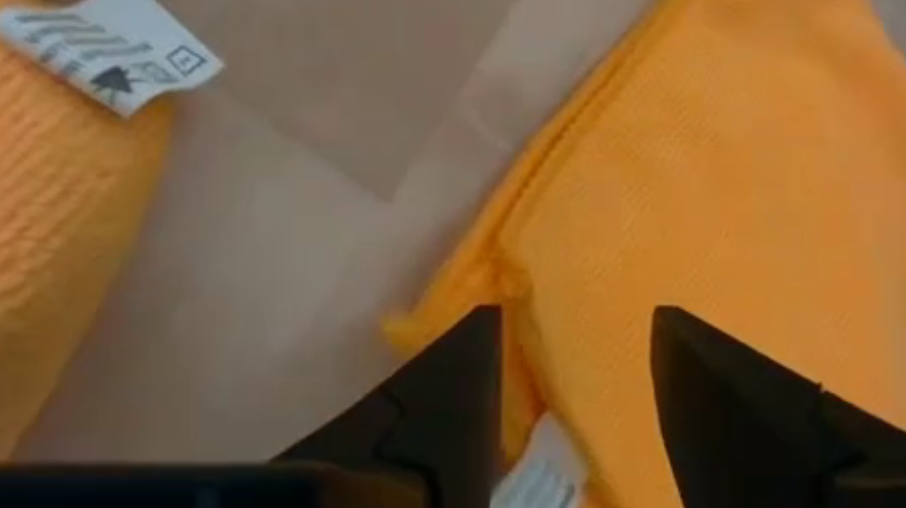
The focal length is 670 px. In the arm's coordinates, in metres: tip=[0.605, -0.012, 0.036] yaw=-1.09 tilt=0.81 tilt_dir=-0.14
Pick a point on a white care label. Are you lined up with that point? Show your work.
White care label: pixel (533, 498)
Spot straight below the gripper: (507, 357)
Offset right in the picture ~ 0.004 m
Offset up in the picture ~ -0.026 m
Picture right, in the arm's axes = (cos(yaw), sin(yaw)) = (cos(-1.09), sin(-1.09)) = (0.462, -0.887)
Picture up, in the arm's axes = (-sin(yaw), cos(yaw)) = (0.887, 0.462)
Move = offset right * picture right + offset up * picture up = 0.004 * (0.462, -0.887) + (-0.026) * (0.887, 0.462) = (-0.021, -0.016) m
Target = tip + move = (0.605, -0.012) + (-0.021, -0.016) = (0.584, -0.028) m
Length of the move = sqrt((-0.021)**2 + (-0.016)**2) = 0.026 m
Lined up (within 0.02 m)? 0.026 >= 0.02, so no
